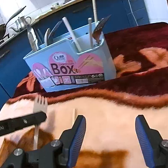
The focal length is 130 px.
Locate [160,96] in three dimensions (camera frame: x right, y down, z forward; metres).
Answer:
(0.108, 0.019, 0.166)

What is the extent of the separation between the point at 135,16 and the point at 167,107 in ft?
4.47

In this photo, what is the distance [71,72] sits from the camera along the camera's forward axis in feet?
0.88

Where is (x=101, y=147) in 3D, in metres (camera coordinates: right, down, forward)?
(0.019, 0.080, 0.151)

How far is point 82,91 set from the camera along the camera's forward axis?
267 mm

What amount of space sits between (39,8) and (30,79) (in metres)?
1.05

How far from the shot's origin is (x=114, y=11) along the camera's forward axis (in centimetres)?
104.9

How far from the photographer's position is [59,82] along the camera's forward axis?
29.7 centimetres

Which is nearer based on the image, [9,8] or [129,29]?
[129,29]

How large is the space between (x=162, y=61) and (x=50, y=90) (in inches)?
10.65

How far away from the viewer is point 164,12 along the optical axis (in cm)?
111.4

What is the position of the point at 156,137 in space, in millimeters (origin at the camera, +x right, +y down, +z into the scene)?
(48, 38, 75)

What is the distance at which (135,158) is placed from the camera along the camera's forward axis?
0.392ft

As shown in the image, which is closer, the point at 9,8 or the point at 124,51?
the point at 124,51

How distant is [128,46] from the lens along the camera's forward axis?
0.34 metres

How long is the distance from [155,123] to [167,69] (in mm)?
110

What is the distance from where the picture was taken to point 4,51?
70.4 centimetres

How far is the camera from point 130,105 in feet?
0.60

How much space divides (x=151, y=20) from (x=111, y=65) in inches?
58.63

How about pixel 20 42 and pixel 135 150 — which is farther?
pixel 20 42

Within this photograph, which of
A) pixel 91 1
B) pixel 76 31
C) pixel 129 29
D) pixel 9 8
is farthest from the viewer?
pixel 9 8

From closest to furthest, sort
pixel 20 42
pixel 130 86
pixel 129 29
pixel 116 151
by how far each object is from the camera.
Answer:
pixel 116 151 < pixel 130 86 < pixel 129 29 < pixel 20 42

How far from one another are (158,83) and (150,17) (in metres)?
1.53
